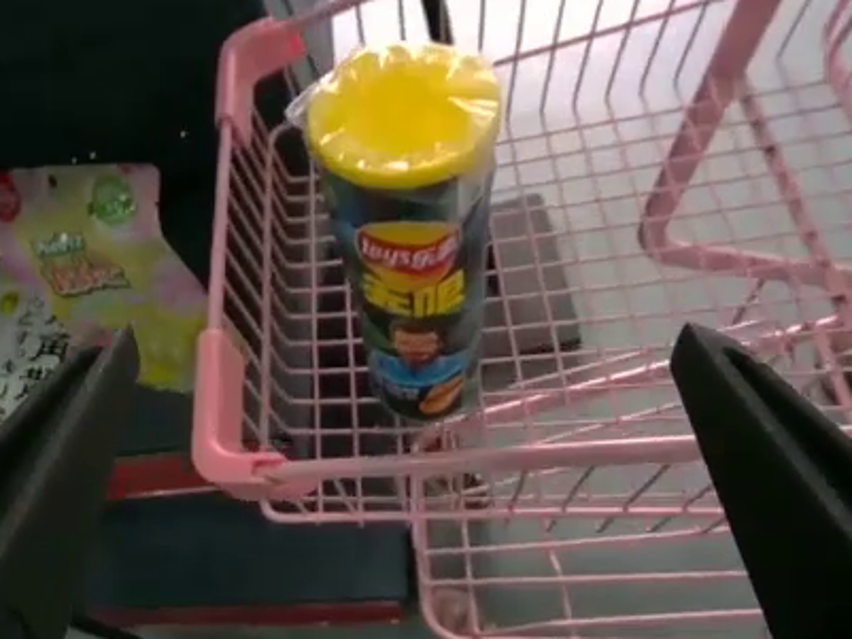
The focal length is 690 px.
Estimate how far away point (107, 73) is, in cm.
58.8
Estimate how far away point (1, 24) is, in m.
0.552
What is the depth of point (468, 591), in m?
0.844
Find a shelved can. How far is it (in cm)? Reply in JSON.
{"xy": [404, 105], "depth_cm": 23.9}
